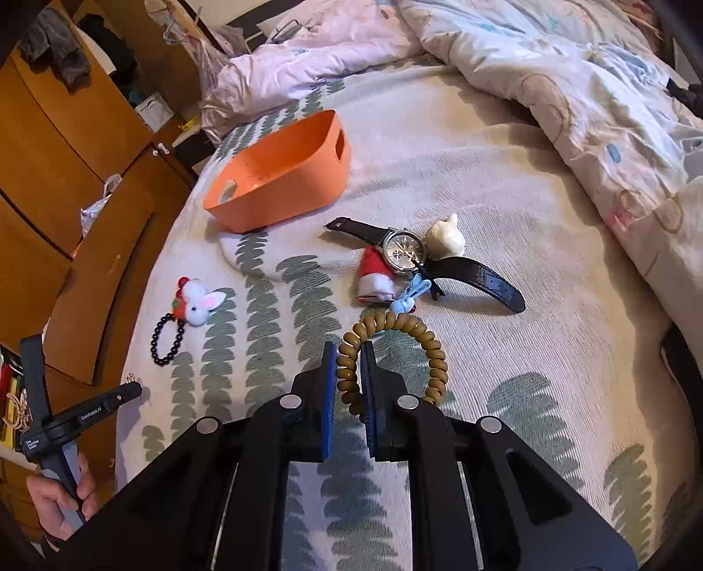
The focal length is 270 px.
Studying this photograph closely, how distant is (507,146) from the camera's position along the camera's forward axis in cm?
24.4

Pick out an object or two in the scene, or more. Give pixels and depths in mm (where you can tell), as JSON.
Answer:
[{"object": "cream bud-shaped ornament", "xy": [446, 237], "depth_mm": 191}, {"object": "tan spiral hair tie", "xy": [433, 352]}, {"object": "black-strap watch", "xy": [407, 253], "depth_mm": 212}, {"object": "blue clip", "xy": [411, 295], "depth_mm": 195}, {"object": "Santa hat clip", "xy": [374, 275], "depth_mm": 203}, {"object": "rumpled duvet", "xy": [549, 88]}]

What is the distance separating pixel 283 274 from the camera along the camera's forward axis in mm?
259

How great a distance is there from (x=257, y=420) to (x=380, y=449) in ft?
0.11

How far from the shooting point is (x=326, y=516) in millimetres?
135

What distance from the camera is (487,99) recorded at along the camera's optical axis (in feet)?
1.07

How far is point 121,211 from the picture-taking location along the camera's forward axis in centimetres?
75.1

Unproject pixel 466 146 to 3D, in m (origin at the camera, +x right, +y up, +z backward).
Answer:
(0.137, 0.156, -0.264)

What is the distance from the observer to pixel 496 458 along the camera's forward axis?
0.05 m

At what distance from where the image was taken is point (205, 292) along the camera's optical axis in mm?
295

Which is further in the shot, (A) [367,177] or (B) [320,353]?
(A) [367,177]

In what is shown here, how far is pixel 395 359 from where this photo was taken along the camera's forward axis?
17.8 centimetres

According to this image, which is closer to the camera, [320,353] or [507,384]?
[507,384]

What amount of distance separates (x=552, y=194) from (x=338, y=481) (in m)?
0.30

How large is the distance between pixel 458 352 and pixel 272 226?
264 mm

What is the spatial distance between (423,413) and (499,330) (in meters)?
0.13

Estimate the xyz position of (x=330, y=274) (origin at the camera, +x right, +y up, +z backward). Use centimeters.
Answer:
(-1.5, 0.7, -24.3)

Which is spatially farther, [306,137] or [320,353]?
[306,137]
